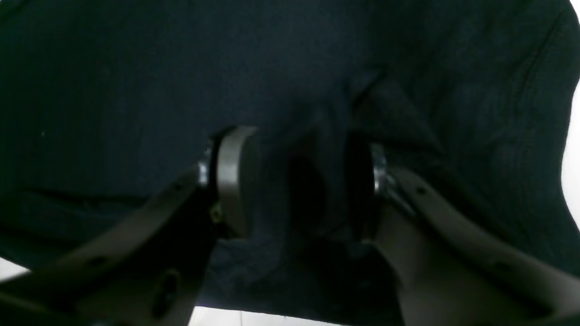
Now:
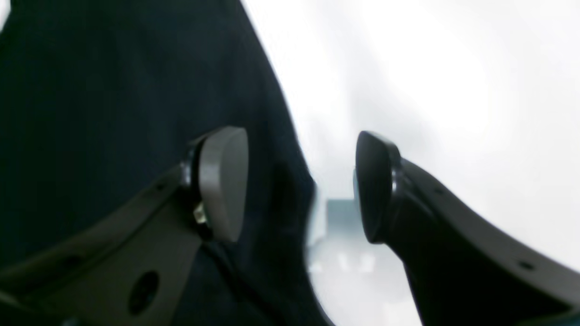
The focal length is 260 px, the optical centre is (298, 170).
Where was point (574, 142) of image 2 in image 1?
out of view
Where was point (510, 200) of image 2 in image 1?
out of view
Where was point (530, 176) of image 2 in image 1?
out of view
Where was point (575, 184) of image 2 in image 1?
out of view
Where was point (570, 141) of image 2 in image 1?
out of view
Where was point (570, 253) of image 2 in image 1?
out of view
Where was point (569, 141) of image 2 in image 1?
out of view
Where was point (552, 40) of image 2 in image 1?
out of view
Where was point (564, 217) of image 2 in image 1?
out of view
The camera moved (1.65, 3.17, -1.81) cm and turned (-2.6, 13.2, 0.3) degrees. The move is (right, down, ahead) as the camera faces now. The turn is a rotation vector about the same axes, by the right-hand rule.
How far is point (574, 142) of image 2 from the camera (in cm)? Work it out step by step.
Same point in image 1: out of view, so can't triangulate
Depth by eye ~ 17.9 cm
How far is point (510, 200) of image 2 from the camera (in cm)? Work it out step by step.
Same point in image 1: out of view, so can't triangulate
Depth by eye ~ 18.9 cm
